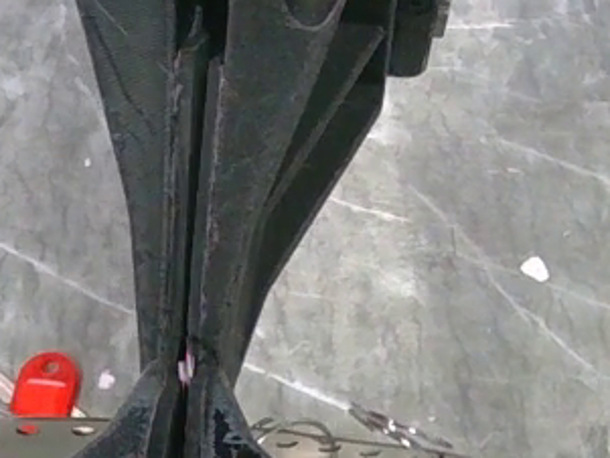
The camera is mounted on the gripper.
Does the surface at (367,359) sit beyond the 0.6 m mark from the camera? Answer yes or no. No
Can you tell how far the surface at (94,327) is from the camera? Measure in m. 0.321
What's the depth of the surface at (398,375) in this frame? Measure in m. 0.306
Need depth of the surface at (420,357) from the camera. Measure in m. 0.309
